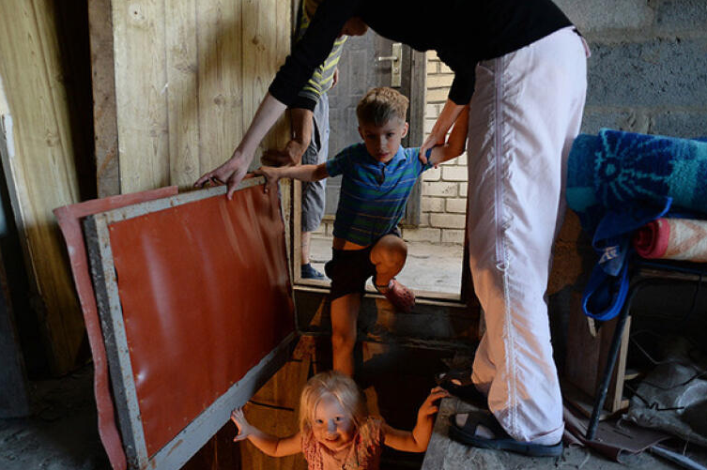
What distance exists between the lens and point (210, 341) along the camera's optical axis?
2.00 metres

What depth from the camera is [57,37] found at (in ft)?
8.13

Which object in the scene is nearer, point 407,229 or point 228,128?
point 228,128

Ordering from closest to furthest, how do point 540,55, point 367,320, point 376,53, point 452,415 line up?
1. point 540,55
2. point 452,415
3. point 367,320
4. point 376,53

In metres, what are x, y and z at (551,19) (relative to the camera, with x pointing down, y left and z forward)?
(-0.64, -0.58, 1.67)

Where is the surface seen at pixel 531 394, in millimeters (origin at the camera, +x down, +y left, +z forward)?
(495, -546, 1661)

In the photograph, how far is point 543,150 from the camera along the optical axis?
5.36ft

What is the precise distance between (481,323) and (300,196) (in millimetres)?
1387

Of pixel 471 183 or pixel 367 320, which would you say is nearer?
pixel 471 183

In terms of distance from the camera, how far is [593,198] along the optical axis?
5.90ft

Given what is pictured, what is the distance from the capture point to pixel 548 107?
1.63m

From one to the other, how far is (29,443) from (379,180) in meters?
1.76

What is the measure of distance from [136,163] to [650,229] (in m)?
2.15

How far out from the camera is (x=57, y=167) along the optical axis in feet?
8.09

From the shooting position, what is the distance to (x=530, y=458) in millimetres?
1707

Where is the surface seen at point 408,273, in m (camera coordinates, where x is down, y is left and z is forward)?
(0.32, -0.44, 4.36)

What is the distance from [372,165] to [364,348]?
1.10m

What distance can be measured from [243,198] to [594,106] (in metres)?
1.54

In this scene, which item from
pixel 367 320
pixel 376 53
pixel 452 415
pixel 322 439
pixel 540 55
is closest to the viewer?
pixel 540 55

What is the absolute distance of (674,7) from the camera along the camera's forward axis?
7.22 feet

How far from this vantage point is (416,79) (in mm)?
5449

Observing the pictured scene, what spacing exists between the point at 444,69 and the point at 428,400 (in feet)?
14.1

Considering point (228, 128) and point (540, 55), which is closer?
point (540, 55)
